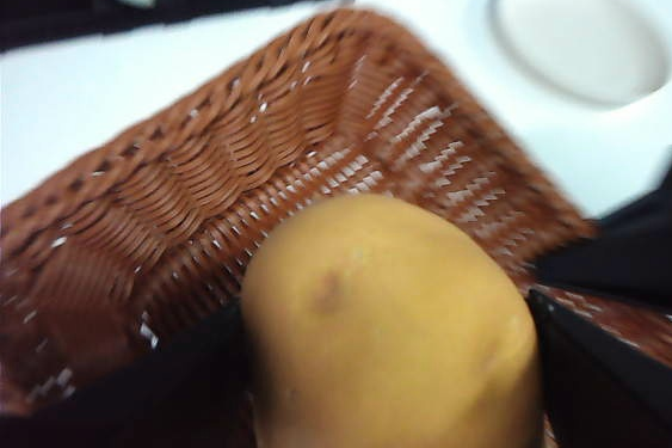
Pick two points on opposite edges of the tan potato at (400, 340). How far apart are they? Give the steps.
True size ~ 5.8 cm
Endpoints: (252, 340), (536, 340)
Size in the image = 536 - 252 = 284 px
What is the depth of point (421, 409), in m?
0.095
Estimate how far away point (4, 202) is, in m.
0.353
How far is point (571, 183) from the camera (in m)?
0.472
